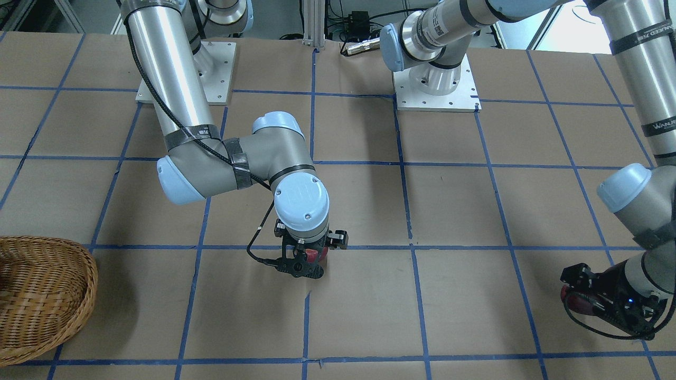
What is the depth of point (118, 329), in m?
0.74
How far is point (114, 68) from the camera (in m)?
1.11
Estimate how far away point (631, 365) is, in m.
0.76
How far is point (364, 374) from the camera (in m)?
0.72
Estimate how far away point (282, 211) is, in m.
0.51
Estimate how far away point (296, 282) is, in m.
0.81
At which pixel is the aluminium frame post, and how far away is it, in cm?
(313, 11), 109.2 cm
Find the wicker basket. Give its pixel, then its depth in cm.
(49, 286), 76.2 cm
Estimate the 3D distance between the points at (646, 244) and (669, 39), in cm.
31.2
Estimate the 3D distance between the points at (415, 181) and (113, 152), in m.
0.79
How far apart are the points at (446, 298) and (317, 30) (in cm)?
86.8
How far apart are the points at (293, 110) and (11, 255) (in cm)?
72.3
